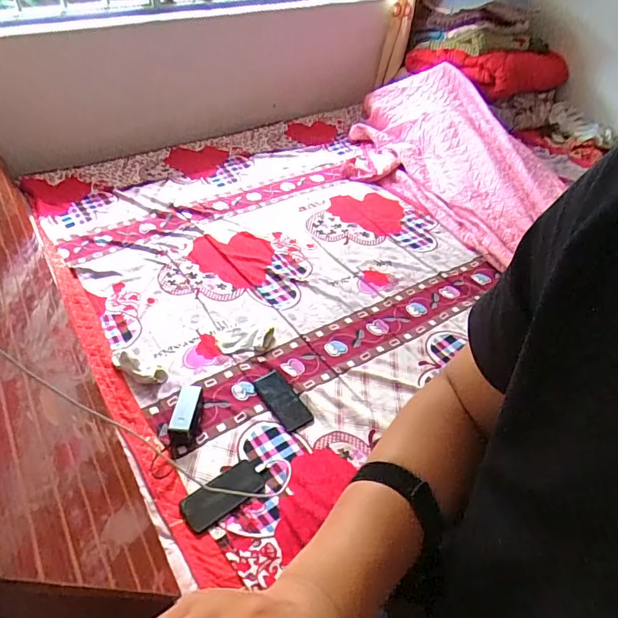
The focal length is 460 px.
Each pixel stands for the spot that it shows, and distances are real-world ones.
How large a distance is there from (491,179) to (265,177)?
881 millimetres

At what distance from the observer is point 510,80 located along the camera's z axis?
2436mm

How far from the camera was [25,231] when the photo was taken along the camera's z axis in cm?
143.6

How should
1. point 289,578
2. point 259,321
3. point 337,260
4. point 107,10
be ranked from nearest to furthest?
point 289,578 < point 259,321 < point 337,260 < point 107,10

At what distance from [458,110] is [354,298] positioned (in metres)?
1.28

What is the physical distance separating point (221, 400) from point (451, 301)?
76.8 cm

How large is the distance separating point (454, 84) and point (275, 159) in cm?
101.6

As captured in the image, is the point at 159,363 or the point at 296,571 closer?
the point at 296,571

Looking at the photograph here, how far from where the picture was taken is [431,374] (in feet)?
3.98

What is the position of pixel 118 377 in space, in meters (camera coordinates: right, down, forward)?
(-0.463, 0.166, 1.130)

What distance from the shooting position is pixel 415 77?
250.0 centimetres

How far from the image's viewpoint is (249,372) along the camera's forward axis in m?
1.18

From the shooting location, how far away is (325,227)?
169.3 cm

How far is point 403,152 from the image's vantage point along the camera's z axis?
2086 mm

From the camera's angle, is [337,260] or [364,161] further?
[364,161]

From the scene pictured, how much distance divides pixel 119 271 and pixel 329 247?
2.239ft

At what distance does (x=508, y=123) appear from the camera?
2.35 m

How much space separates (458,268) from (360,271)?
344 millimetres

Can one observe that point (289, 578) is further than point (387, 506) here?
No

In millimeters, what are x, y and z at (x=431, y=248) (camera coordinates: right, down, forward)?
(433, -216, 1650)

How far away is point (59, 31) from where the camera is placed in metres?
1.78

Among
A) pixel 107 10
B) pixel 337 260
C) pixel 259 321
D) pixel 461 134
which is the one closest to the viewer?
pixel 259 321

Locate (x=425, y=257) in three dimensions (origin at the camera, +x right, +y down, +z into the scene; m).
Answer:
(0.404, -0.177, 1.610)
